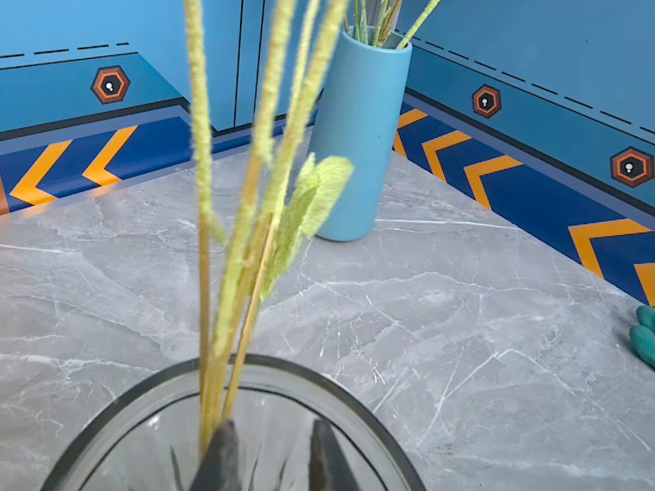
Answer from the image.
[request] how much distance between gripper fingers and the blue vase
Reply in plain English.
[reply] 14.7 inches in a straight line.
